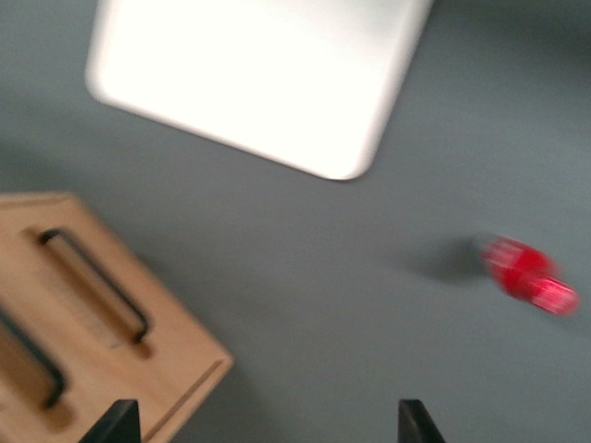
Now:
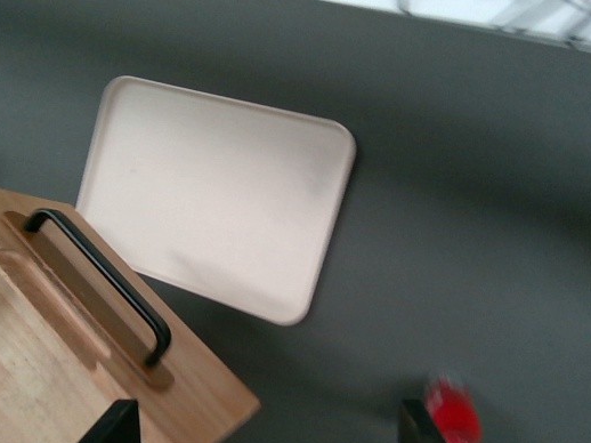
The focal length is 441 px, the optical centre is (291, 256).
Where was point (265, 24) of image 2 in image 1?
out of view
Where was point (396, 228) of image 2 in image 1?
[468, 77]
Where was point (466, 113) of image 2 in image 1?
out of view
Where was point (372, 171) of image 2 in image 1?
[448, 10]
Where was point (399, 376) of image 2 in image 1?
[455, 235]
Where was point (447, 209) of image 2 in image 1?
[528, 56]
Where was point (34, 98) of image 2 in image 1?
out of view
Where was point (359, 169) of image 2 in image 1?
[434, 6]
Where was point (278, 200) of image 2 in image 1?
[338, 41]
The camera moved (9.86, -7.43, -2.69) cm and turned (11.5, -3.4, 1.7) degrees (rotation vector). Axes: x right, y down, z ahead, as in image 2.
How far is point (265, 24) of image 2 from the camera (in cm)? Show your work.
Same point in image 1: out of view, so can't triangulate
Estimated depth ≈ 58.3 cm
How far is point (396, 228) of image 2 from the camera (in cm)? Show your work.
Same point in image 1: (468, 77)
Lens distortion: small
Corrected for the turn = (468, 77) rotated by (-11.5, 3.4, -1.7) degrees = (484, 165)
Disparity in x = 484 - 396 = 88 px
Pixels from centre = 484 - 291 = 193 px
Depth = (focal length · move right - pixels from centre · move ahead) / disparity = (441 · 9.86 - 193 · (-2.69)) / 88 = (4348.26 - (-519.17)) / 88 = 4867.43 / 88 = 55.3 cm
